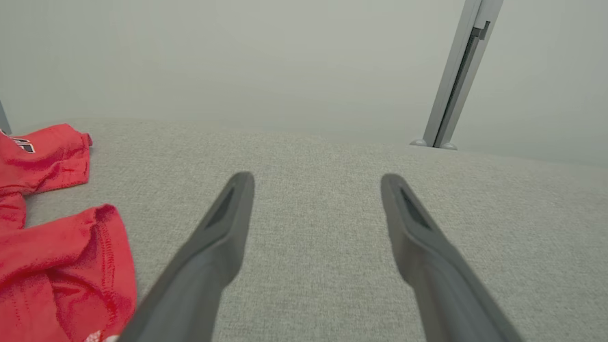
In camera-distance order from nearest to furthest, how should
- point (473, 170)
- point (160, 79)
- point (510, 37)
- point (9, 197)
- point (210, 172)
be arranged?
point (9, 197) → point (210, 172) → point (473, 170) → point (510, 37) → point (160, 79)

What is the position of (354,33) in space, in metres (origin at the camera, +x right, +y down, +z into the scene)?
(0.097, -0.263, 0.623)

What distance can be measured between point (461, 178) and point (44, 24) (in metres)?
0.801

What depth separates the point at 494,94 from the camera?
0.663 metres

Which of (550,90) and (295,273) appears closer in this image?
(295,273)

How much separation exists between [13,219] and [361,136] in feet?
1.970

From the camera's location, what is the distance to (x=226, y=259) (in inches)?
3.20

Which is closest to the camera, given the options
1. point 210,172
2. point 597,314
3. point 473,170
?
point 597,314

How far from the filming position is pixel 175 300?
6.7 cm

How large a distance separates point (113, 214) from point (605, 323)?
0.364 m

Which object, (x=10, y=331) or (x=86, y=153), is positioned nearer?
(x=10, y=331)

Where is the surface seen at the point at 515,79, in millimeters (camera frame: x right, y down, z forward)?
(431, -187, 643)

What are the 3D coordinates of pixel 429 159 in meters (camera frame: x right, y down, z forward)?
(0.153, -0.014, 0.397)

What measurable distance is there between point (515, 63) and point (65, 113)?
96.0 cm

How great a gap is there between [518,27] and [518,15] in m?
0.023

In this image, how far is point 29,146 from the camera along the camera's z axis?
1.039ft

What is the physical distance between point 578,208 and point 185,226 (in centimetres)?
38.1

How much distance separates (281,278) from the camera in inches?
8.99

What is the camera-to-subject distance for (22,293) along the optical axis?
194mm

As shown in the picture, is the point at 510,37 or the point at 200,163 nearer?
the point at 200,163

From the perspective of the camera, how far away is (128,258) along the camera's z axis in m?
0.234

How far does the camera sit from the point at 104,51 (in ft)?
2.232

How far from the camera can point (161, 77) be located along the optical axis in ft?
2.303
